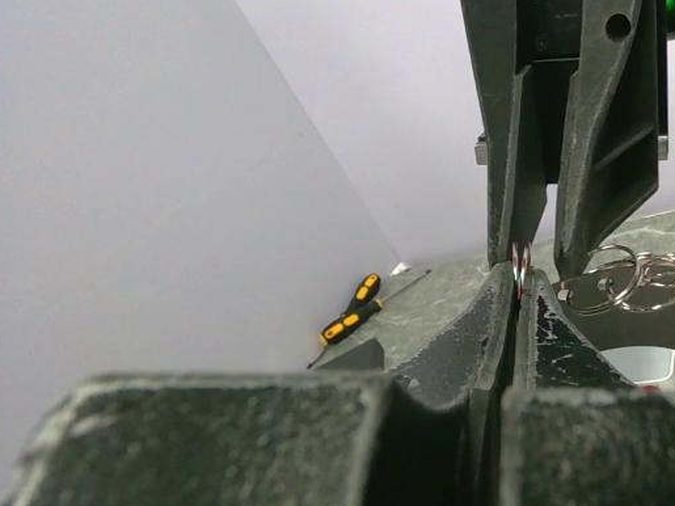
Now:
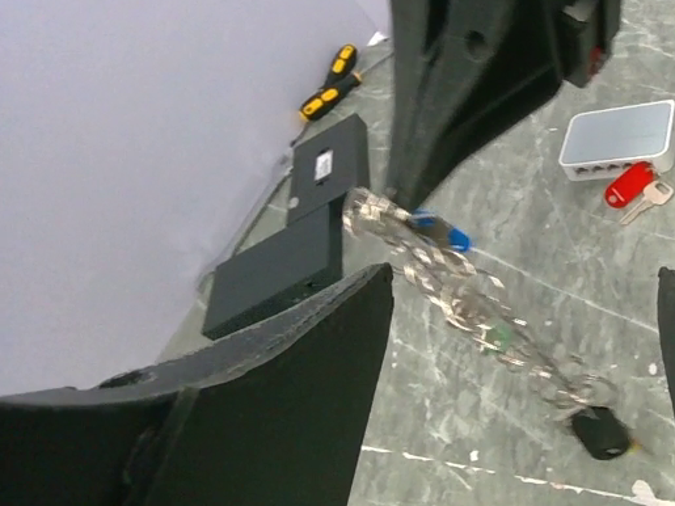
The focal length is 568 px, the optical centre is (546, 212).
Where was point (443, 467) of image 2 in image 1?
out of view
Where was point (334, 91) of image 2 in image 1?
[356, 316]
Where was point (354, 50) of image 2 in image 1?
[378, 279]
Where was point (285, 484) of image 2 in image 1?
on the gripper
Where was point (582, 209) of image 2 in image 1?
hidden
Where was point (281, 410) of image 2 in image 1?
on the gripper
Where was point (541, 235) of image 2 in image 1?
hidden
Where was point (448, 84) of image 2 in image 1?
moved
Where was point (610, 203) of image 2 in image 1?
hidden
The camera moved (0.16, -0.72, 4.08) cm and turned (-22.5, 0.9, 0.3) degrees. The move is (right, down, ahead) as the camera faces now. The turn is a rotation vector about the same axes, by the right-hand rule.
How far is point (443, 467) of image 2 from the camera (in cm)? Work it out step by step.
Match in image 1: out of view, so can't triangulate
Estimated depth ≈ 40.9 cm
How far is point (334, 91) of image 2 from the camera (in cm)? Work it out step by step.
Match in image 1: (356, 316)
Lens distortion: small
Corrected for the turn = (356, 316) rotated by (22.5, -0.9, -0.3) degrees = (345, 91)
Disparity in x = 345 - 334 = 11 px
Pixels from centre = 345 - 546 = -201 px
Depth = (focal length * move right - pixels from centre * move ahead) / disparity = (568 * 0.16 - (-201) * 4.08) / 11 = (90.88 - (-820.08)) / 11 = 910.96 / 11 = 82.8 cm
